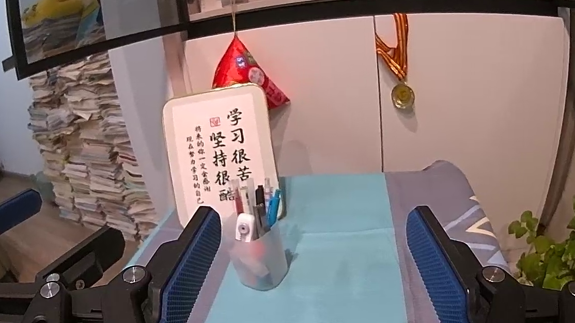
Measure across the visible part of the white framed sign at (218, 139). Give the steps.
Real size: about 21.9 cm
Endpoints: (211, 90), (230, 214)
Apparent size = sqrt((230 - 211)^2 + (214 - 90)^2) = 125 px
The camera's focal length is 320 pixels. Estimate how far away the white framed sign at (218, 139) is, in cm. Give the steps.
Depth = focal length * real size / apparent size = 320 * 21.9 / 125 = 56.1 cm
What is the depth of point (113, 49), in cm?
79.7
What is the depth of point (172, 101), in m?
0.532
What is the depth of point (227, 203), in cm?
52.6
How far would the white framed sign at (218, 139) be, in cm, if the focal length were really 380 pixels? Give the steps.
Depth = focal length * real size / apparent size = 380 * 21.9 / 125 = 66.6 cm
